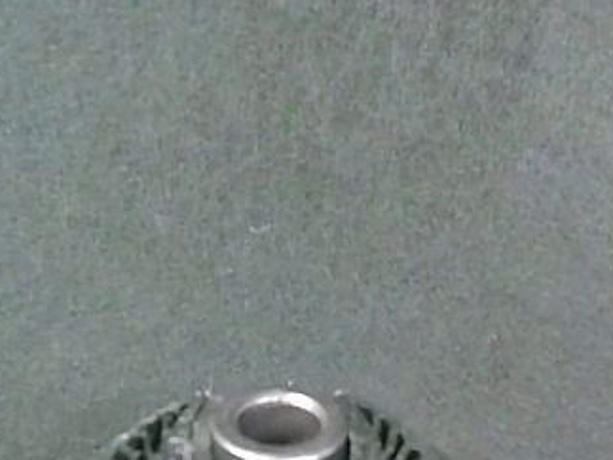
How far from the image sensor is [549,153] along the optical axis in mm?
166

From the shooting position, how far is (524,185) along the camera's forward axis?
0.17 metres

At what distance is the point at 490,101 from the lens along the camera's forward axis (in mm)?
166

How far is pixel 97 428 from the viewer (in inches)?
6.77

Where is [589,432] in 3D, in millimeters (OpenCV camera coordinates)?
(56, 40, 169)

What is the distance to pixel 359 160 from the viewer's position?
0.549 feet

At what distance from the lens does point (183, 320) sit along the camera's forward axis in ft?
0.56

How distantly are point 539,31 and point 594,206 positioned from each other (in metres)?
0.04

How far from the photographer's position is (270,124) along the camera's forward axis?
0.17 metres

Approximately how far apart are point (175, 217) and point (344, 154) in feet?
0.12

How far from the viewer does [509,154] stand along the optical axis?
0.17 m

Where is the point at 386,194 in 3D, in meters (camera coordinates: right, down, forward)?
(0.015, -0.007, 0.167)

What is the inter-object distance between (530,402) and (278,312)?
0.173ft

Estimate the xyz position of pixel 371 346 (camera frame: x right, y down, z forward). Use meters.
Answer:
(0.013, 0.023, 0.169)

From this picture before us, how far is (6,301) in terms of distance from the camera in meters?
0.17

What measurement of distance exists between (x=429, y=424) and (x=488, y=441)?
0.040ft

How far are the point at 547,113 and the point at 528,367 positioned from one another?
0.161ft
